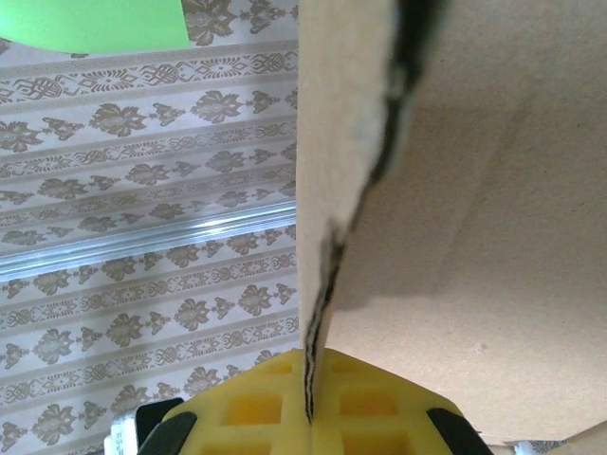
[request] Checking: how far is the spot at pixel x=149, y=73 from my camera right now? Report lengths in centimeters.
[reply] It's roughly 44.4 centimeters from the lens.
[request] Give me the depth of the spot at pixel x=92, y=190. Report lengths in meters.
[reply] Close to 0.630 meters.
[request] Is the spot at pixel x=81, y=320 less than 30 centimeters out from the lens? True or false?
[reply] false
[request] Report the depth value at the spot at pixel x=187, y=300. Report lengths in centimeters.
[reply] Around 78.7 centimeters.
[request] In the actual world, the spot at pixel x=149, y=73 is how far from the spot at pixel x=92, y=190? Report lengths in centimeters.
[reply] ~28.4 centimeters
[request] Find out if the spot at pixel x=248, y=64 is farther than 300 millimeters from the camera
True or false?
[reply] true
